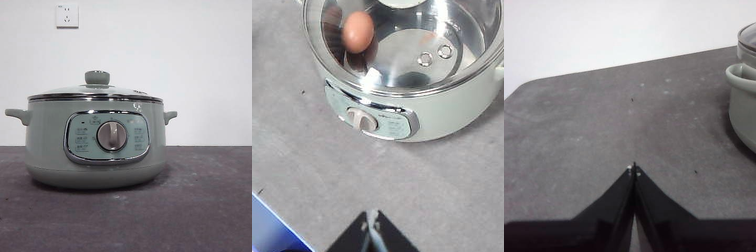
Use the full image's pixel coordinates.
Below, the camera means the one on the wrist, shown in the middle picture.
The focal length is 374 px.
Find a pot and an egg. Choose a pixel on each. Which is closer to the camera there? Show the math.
Pot: at (431, 112), depth ≈ 40.4 cm
Egg: at (358, 31), depth ≈ 47.0 cm
Comparison: 40.4 < 47.0
Closer to the camera: pot
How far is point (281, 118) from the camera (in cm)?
54.1
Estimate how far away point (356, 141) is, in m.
0.512
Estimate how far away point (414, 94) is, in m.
0.377
